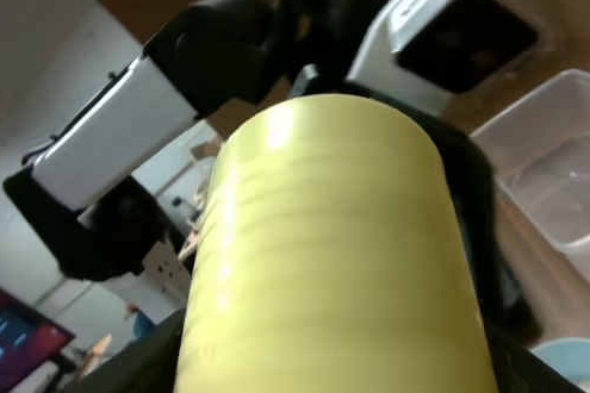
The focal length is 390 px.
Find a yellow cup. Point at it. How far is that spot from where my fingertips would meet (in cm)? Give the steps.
Where the fingertips would meet: pixel (326, 330), depth ≈ 9.5 cm
Yellow cup: pixel (331, 249), depth ≈ 7.2 cm
Forward = object depth - fingertip depth = 7.2 - 9.5 = -2.3 cm
Right of the fingertips ≈ 0.1 cm
Down from the fingertips ≈ -2.3 cm
Straight-line distance = √(forward² + right² + down²) = √((-2.3)² + 0.1² + (-2.3)²) = 3.3 cm
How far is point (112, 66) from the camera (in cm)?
232.8
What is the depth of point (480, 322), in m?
0.080
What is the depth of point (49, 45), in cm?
222.9
